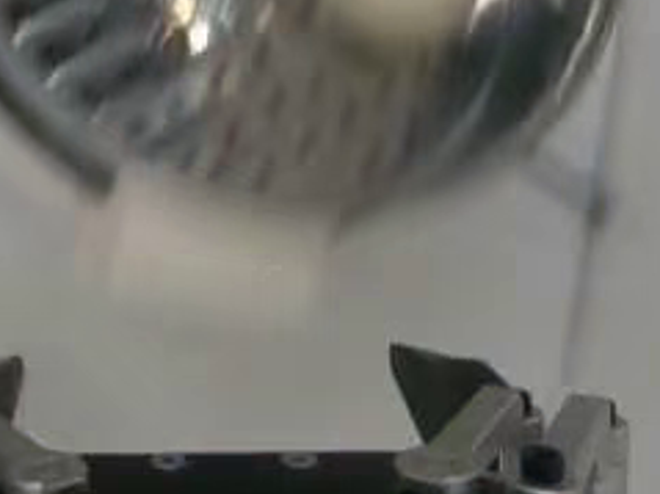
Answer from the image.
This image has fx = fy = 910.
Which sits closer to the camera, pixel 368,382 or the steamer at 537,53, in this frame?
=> the steamer at 537,53
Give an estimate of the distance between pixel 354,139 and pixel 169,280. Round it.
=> 13 cm
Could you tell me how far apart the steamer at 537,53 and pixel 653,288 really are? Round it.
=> 31 cm
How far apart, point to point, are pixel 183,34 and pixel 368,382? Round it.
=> 26 cm
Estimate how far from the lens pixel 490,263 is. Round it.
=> 61 cm
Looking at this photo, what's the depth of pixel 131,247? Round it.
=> 33 cm
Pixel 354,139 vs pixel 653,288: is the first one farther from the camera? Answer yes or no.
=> no
